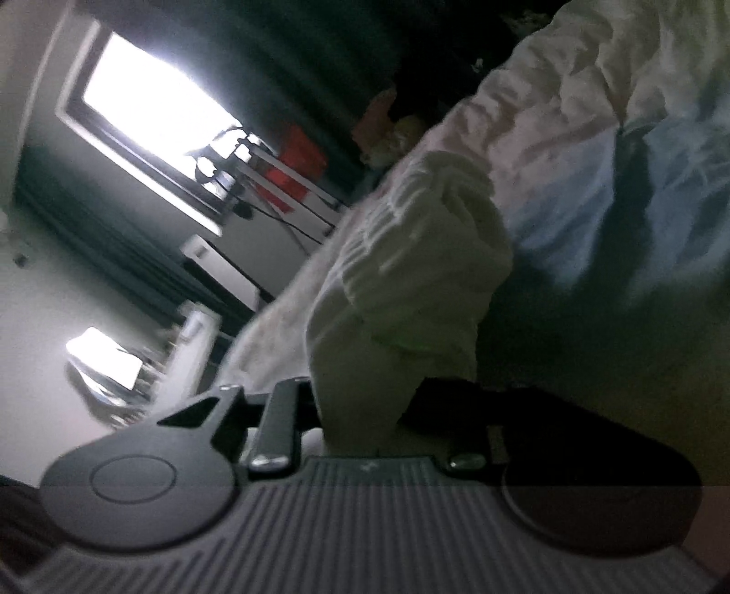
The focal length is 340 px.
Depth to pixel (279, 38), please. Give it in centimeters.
108.8
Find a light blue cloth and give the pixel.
(594, 201)
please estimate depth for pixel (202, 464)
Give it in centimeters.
5.1
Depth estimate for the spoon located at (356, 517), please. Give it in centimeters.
Spoon not visible.
